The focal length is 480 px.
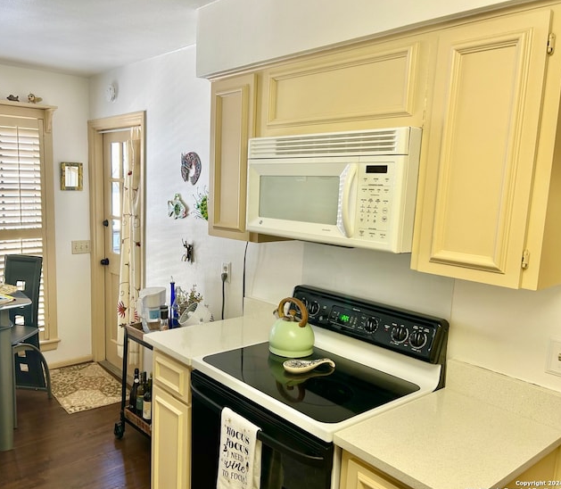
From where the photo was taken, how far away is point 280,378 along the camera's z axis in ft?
5.57

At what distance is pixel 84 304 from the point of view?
4.10m

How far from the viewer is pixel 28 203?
147 inches

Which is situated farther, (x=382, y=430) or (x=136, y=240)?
(x=136, y=240)

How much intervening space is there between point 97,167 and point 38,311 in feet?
4.16

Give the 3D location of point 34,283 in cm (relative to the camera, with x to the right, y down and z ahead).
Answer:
(-176, 28, 339)

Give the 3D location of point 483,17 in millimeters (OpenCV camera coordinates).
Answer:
(541, -604, 1269)

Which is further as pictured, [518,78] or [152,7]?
[152,7]

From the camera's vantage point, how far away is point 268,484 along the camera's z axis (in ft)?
4.99

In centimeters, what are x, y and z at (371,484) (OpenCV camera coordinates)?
(24, 64, 126)

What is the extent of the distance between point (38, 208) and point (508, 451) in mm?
3673

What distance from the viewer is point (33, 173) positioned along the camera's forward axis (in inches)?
147

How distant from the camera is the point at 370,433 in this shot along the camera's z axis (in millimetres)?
1341

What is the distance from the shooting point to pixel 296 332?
1.88m

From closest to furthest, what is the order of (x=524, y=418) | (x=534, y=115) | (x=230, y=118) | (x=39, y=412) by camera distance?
(x=534, y=115), (x=524, y=418), (x=230, y=118), (x=39, y=412)

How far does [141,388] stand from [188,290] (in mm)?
662

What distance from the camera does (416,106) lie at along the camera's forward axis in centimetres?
143

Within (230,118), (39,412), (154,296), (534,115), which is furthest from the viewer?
(39,412)

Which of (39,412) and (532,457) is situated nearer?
(532,457)

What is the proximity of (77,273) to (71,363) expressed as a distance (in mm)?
775

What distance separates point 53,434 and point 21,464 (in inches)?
13.3

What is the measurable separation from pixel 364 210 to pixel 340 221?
0.30 ft

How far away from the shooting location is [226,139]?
83.2 inches
